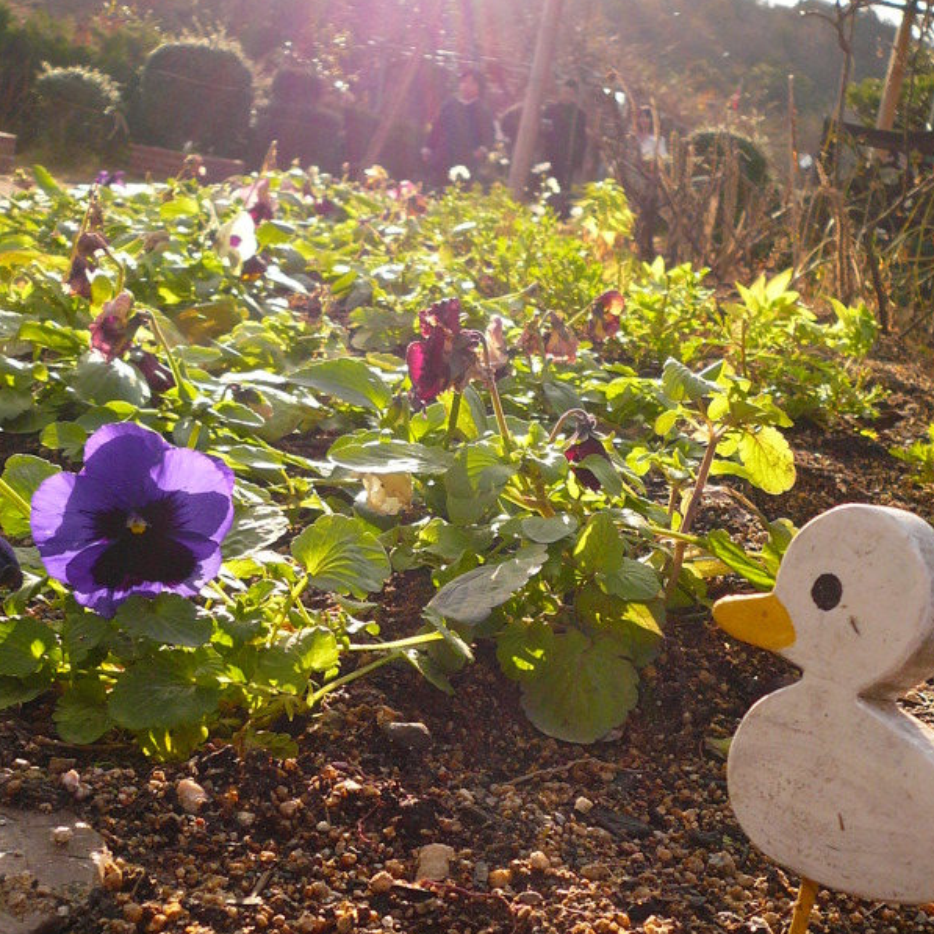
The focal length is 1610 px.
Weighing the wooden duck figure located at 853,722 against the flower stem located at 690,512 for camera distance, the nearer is the wooden duck figure.
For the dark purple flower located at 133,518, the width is six centimetres.
